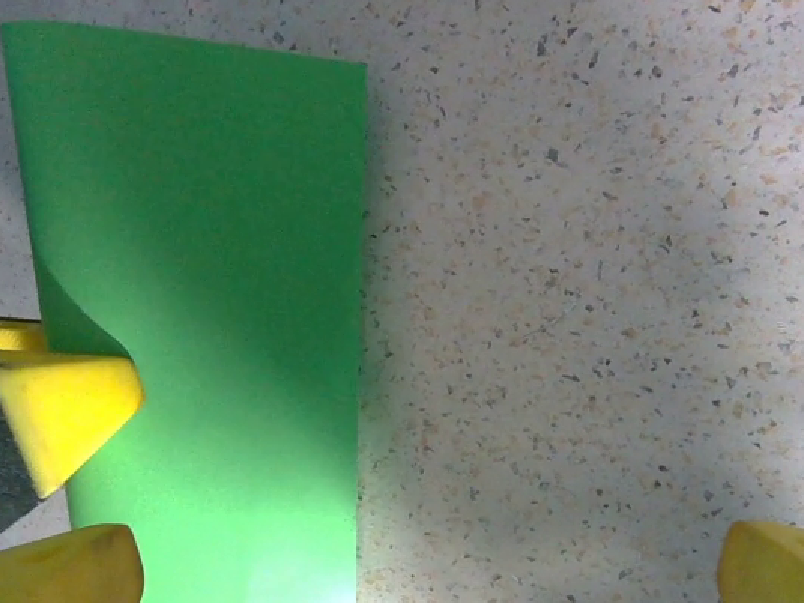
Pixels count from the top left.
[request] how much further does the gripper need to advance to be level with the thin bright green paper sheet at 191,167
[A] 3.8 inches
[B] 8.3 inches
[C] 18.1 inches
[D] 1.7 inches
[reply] [A]
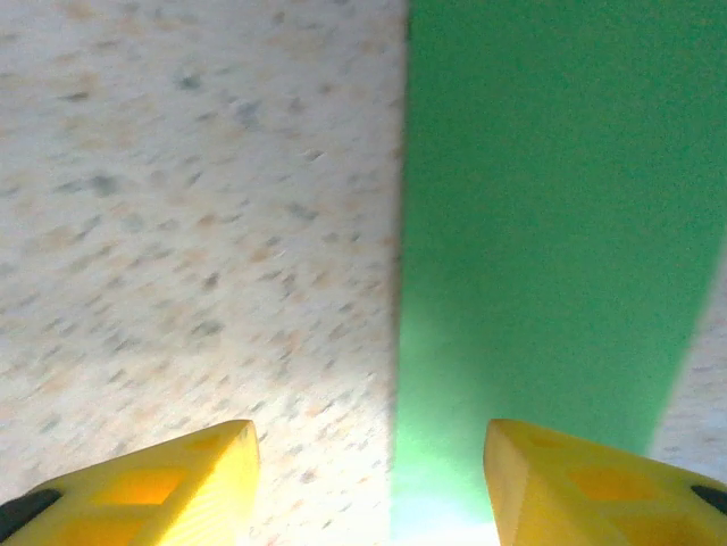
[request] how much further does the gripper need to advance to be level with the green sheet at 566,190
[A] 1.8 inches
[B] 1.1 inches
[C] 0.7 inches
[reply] [A]
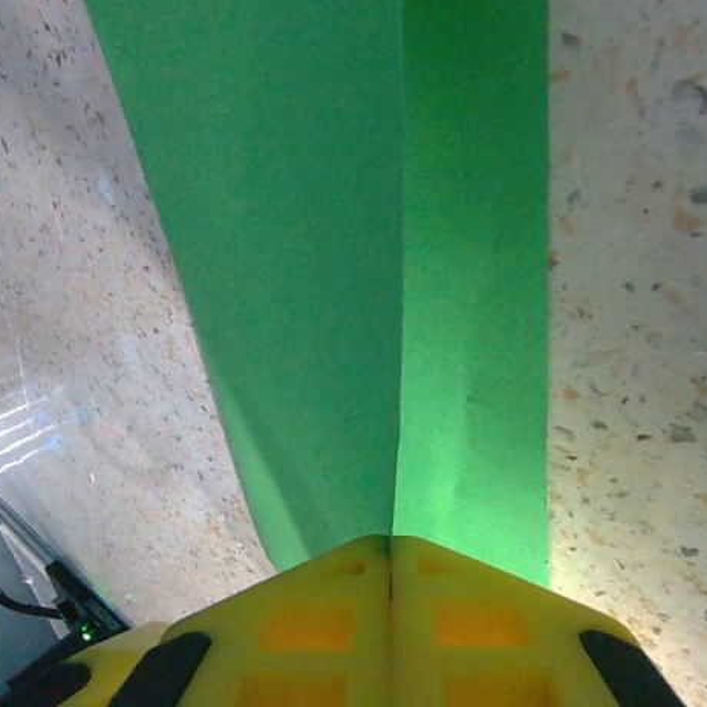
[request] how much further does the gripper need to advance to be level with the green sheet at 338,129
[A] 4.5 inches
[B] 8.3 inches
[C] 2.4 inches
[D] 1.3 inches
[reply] [D]
